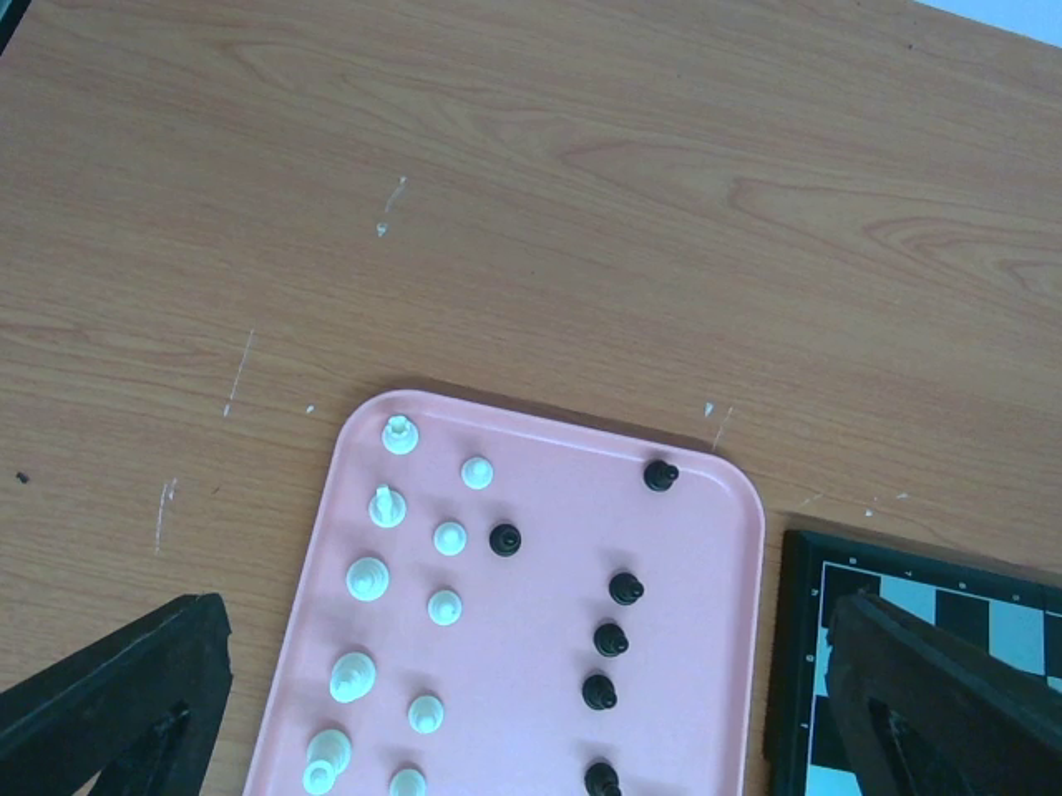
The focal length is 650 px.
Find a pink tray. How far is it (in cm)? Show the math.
Location: (506, 670)
Edge pixels: (298, 590), (754, 630)
Apparent size = √((754 - 298)² + (630 - 590)²) = 458 px
Real size ≈ 22.2 cm
Depth = focal length × real size / apparent size = 650 × 22.2 / 458 = 31.5 cm
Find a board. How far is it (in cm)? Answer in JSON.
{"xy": [1008, 614], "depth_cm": 33.9}
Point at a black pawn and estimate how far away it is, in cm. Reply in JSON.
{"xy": [661, 473], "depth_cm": 33.5}
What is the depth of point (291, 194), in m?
0.35
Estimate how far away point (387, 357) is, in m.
0.34
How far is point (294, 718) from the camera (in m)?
0.29
